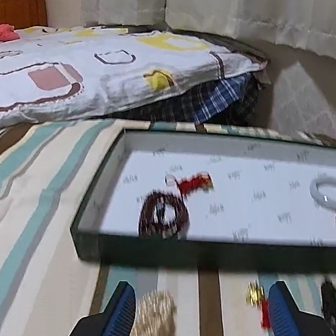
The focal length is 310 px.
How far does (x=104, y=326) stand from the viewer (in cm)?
8.5

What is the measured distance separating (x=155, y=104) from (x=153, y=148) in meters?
0.442

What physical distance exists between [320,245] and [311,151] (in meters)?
0.215

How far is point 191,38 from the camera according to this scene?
1.136 meters

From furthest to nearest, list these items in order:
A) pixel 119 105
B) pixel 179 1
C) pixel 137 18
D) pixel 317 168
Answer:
pixel 137 18 > pixel 179 1 > pixel 119 105 > pixel 317 168

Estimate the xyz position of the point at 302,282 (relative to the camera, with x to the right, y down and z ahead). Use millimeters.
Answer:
(111, 94, 227)

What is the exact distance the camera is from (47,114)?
622 mm

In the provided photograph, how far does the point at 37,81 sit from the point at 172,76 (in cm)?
36.2

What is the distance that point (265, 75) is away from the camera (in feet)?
3.458

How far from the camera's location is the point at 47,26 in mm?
2383

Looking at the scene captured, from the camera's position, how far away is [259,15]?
2.991 ft

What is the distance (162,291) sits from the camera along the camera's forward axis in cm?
22.2

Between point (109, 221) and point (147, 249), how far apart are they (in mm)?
74

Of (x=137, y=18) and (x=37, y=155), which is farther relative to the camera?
(x=137, y=18)

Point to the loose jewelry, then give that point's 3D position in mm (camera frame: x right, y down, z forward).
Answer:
[152,325], at (-12, 101, 180)

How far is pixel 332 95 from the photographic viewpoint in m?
0.903

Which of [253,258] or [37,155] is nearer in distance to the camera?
[253,258]

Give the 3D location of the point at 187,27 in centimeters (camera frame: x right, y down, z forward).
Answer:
(6.6, -57.5, 117.0)
